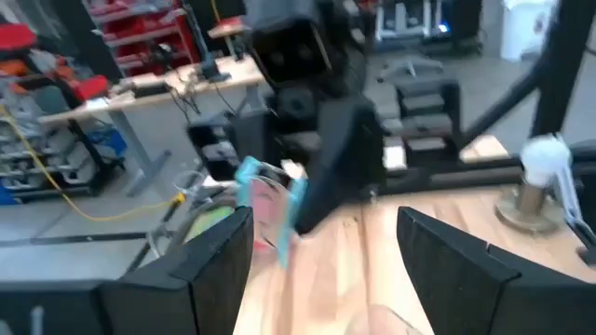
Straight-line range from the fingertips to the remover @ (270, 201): 24 millimeters.
